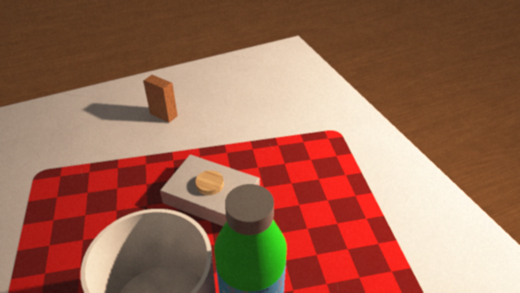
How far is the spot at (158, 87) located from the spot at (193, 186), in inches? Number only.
5.7
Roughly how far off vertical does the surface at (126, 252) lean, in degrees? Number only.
1
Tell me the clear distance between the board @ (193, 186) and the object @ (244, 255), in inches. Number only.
2.8
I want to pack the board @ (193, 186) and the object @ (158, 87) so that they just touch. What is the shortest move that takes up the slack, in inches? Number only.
3.4
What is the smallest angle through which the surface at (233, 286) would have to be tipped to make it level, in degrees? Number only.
90
